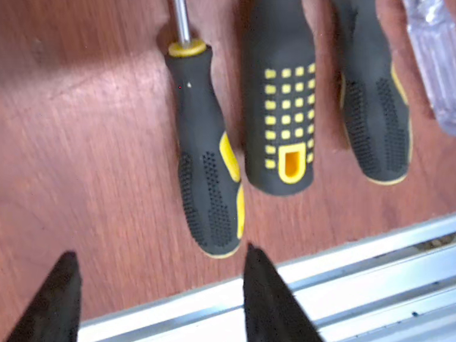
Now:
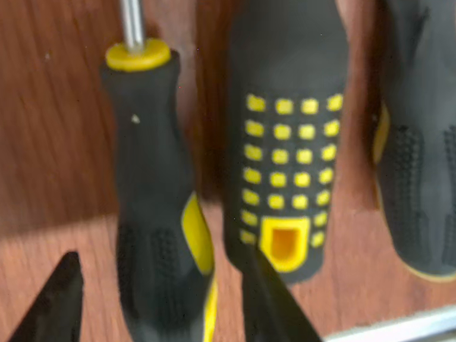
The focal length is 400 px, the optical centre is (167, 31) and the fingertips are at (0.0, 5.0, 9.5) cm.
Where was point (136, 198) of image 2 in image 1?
[191, 134]
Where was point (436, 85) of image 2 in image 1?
[368, 54]
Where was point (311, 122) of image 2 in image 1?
[301, 81]
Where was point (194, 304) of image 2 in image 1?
[231, 201]
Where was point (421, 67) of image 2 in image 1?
[357, 43]
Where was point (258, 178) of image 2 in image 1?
[274, 121]
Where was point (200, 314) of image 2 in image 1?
[235, 208]
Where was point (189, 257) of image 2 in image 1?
[226, 170]
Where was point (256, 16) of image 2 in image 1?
[258, 21]
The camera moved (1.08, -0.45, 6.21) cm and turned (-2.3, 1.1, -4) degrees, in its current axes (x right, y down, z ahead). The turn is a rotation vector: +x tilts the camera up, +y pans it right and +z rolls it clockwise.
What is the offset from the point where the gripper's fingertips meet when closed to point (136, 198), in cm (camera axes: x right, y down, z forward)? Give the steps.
In image 1: (191, 134)
Lens distortion: small
Corrected for the turn = (191, 134) rotated by (2.3, -1.1, 4) degrees = (177, 118)
Disparity in y = 118 - 198 = -80 px
Pixels from centre = 118 - 31 = 87 px
Depth = (focal length * move down - pixels from centre * move ahead) / disparity = (400 * (-0.45) - 87 * 6.21) / (-80) = (-180 - 540.27) / (-80) = -720.27 / (-80) = 9.0 cm
Right of the camera: about -0.7 cm
Down from the camera: about 3.5 cm
From the fingertips = (right, down, depth) - fingertips = (-0.7, 3.5, 9.0) - (0.0, 5.0, 9.5) = (-0.7, -1.5, -0.5) cm
Between the fingers? maybe
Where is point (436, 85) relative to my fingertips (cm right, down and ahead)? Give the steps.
In image 1: (368, 54)
Lens distortion: small
Corrected for the turn = (368, 54) rotated by (2.3, -1.1, 4) degrees = (357, 51)
Disparity in x = 357 - 436 = -79 px
Pixels from centre = 357 - 167 = 190 px
Depth = (focal length * move right - pixels from centre * move ahead) / disparity = (400 * 1.08 - 190 * 6.21) / (-79) = (432 - 1179.9) / (-79) = -747.9 / (-79) = 9.5 cm
Right of the camera = (x - centre x) * depth / focal length = (436 - 167) * 9.5 / 400 = 6.4 cm
Down from the camera = (y - centre y) * depth / focal length = (85 - 31) * 9.5 / 400 = 1.3 cm
From the fingertips = (right, down, depth) - fingertips = (6.4, 1.3, 9.5) - (0.0, 5.0, 9.5) = (6.4, -3.7, 0.0) cm
Between the fingers? no
